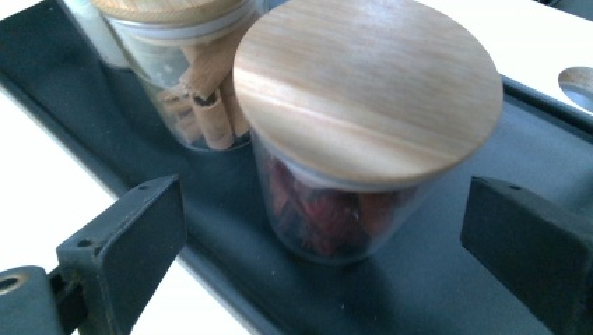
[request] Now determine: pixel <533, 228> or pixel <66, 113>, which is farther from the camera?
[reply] pixel <66, 113>
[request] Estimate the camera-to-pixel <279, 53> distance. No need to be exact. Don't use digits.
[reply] eight centimetres
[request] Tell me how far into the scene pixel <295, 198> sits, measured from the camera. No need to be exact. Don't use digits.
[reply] nine centimetres
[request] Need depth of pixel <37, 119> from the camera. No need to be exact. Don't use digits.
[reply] seventeen centimetres
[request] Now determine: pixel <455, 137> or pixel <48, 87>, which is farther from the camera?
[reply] pixel <48, 87>
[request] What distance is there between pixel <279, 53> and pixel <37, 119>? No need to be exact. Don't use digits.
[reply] seventeen centimetres
